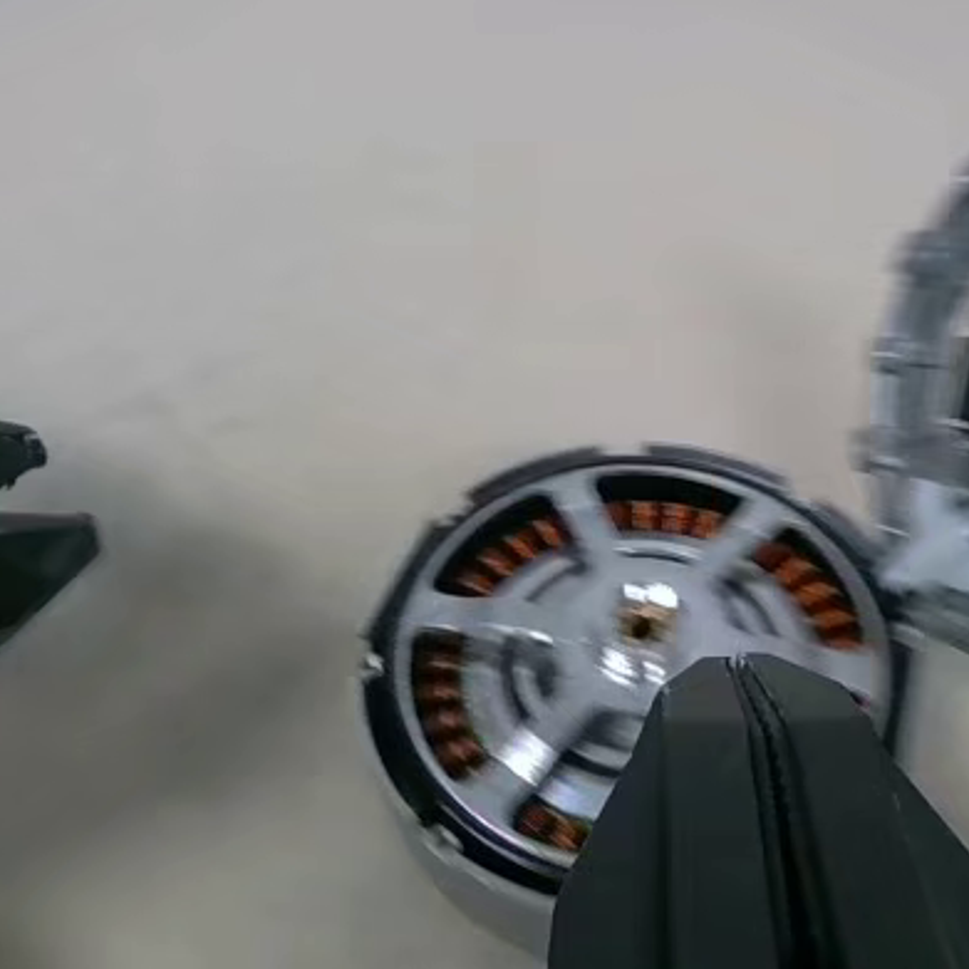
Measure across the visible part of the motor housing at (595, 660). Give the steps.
Real size ≈ 8.1 cm
Edge pixels: (393, 783), (836, 515)
Size in the image = sqrt((836 - 393)^2 + (783 - 515)^2) = 518 px
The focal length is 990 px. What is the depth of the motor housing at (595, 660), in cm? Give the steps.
Depth = focal length * real size / size in the image = 990 * 8.1 / 518 = 15.5 cm
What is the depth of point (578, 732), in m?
0.14
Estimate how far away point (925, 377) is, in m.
0.15
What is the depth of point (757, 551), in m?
0.15
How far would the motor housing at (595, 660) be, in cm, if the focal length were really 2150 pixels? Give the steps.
Depth = focal length * real size / size in the image = 2150 * 8.1 / 518 = 33.6 cm
